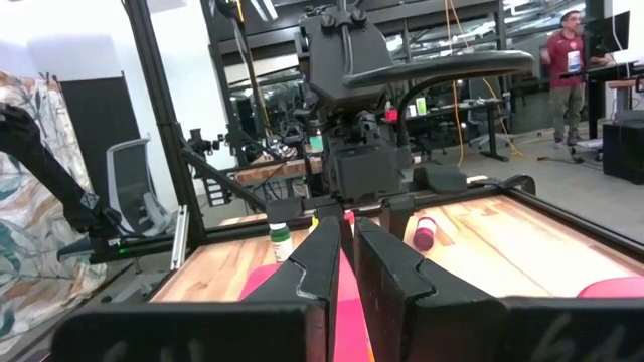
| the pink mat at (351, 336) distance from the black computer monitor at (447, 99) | 481 centimetres |
